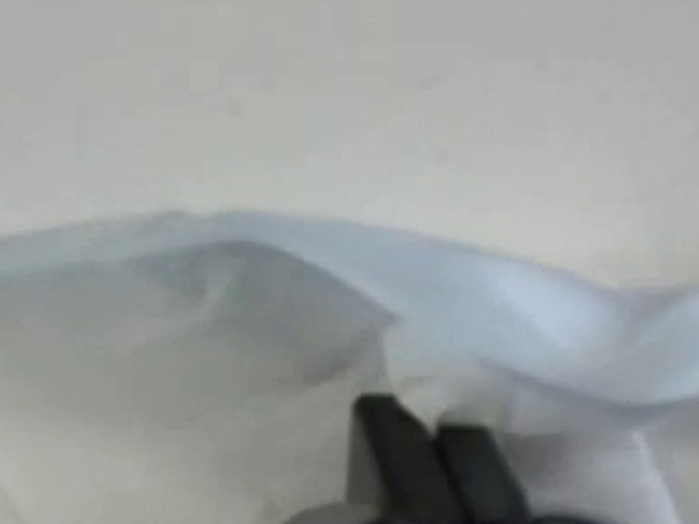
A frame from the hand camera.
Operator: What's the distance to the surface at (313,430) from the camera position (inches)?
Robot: 6.8
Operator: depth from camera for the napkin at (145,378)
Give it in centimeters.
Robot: 17.4
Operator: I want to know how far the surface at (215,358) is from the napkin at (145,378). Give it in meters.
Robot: 0.010
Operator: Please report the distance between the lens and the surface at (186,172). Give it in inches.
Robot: 6.9
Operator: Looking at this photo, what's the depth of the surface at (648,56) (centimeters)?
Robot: 17.1
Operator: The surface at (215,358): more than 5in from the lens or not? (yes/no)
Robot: Yes
